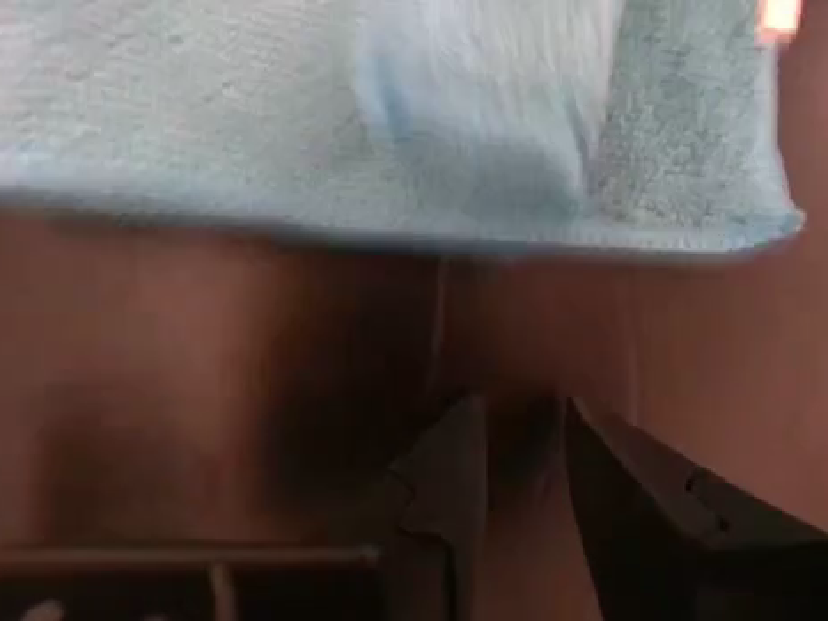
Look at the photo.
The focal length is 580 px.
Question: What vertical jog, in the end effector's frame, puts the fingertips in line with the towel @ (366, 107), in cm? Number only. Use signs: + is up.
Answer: 5.7

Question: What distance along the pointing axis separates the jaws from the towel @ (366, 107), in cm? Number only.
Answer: 1.0

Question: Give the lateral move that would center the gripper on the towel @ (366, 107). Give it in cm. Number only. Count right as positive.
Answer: -2.9

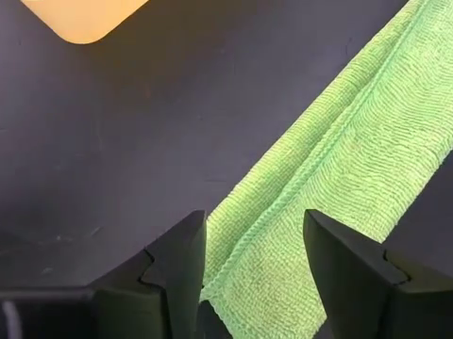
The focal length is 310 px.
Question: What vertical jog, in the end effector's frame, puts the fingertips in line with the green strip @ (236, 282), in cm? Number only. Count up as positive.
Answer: -5.3

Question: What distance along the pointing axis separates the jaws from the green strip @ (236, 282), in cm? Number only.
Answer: 3.4

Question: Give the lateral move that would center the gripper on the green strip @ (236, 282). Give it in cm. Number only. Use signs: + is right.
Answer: -0.6

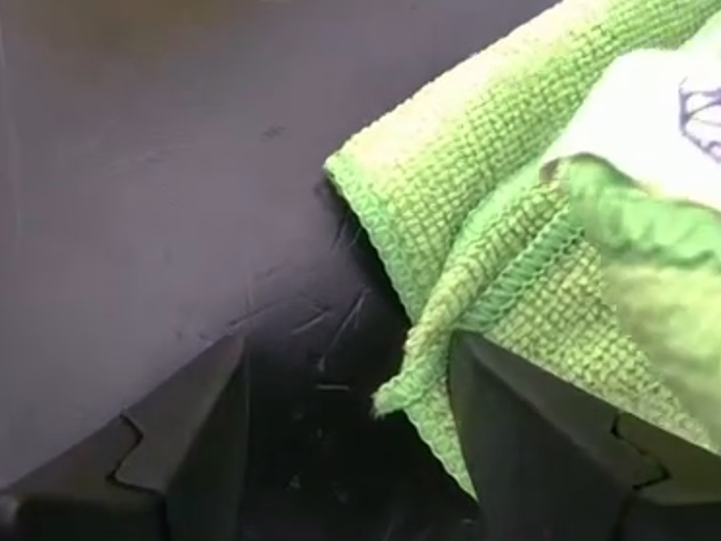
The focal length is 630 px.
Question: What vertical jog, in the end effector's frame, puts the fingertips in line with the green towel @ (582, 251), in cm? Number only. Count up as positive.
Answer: 1.7

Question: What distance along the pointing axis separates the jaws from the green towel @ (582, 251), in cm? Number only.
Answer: 1.1

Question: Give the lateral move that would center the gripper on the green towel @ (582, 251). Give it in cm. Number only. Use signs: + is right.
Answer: 4.2

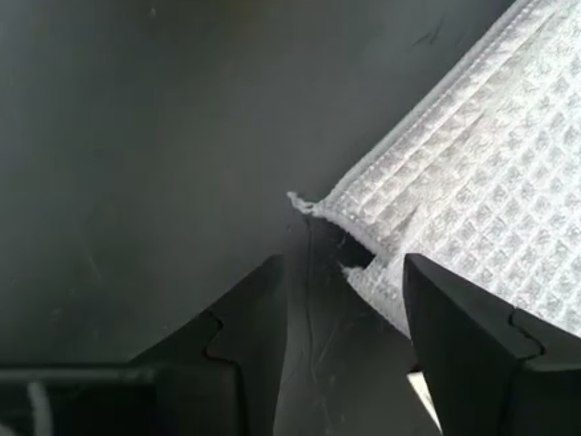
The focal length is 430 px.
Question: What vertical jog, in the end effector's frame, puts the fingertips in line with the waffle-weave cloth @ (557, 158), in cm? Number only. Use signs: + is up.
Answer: 2.2

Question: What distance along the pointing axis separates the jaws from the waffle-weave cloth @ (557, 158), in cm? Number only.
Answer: 3.5

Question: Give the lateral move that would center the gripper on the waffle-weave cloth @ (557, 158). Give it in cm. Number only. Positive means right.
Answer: 6.8

